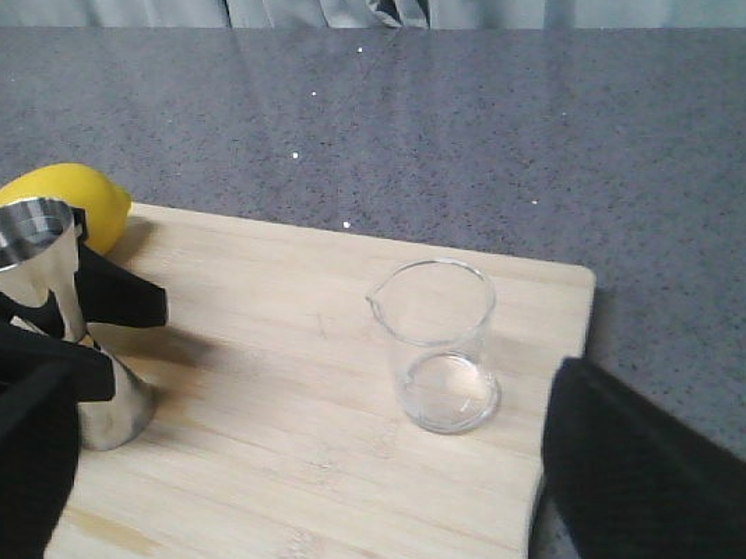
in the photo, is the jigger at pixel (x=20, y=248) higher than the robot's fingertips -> Yes.
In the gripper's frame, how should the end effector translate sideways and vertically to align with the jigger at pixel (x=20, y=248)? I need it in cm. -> 12.1 cm left, 3.7 cm down.
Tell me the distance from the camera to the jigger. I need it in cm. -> 27.9 cm.
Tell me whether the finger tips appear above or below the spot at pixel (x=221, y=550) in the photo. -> Above.
